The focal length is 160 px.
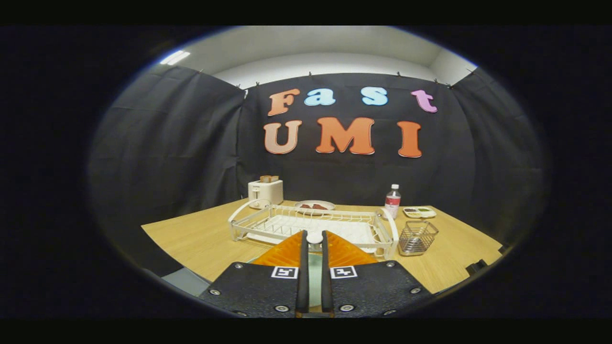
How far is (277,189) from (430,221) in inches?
29.89

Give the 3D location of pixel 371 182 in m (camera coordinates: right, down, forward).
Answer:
(0.386, -0.098, 0.798)

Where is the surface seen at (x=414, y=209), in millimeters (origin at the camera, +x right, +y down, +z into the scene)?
(547, 43, 608)

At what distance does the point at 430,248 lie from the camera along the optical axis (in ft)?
1.003

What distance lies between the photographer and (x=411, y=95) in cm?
59.6

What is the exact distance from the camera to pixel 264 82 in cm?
100.6

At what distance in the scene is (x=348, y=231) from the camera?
1.600 ft

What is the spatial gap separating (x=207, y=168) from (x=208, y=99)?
0.588 metres

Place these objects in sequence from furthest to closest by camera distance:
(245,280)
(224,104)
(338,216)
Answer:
1. (224,104)
2. (338,216)
3. (245,280)

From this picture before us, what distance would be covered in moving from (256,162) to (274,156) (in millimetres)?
169

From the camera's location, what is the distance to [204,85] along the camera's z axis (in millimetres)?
805

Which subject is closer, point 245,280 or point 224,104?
point 245,280

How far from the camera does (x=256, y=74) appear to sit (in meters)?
1.029

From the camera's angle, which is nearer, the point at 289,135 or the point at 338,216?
the point at 338,216

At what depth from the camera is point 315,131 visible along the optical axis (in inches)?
35.29

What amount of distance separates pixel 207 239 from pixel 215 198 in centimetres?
86.2

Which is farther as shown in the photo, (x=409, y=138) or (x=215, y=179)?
(x=215, y=179)

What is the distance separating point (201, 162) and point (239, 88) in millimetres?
794

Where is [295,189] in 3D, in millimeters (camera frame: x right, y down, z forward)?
(-33, -71, 1000)

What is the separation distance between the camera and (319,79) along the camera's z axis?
0.826 meters

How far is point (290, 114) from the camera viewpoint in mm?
951

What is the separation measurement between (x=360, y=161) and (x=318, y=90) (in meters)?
0.556

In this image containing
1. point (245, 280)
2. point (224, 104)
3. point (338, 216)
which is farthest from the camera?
point (224, 104)
